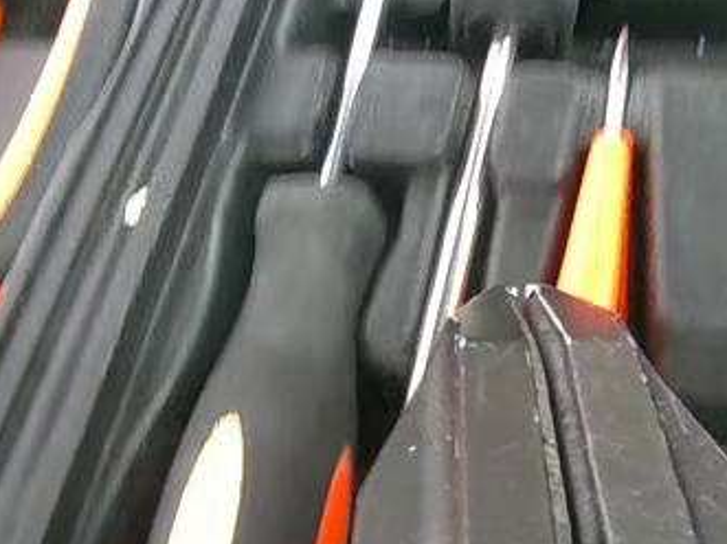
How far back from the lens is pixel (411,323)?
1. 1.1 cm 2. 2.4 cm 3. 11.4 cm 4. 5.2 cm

3.

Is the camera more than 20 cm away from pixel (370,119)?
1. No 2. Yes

1.

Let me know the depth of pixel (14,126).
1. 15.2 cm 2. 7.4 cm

1.

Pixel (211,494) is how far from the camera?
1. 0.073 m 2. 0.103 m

2.

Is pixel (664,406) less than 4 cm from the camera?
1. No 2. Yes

1.

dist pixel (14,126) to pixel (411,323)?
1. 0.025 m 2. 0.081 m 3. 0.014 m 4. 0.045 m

2.

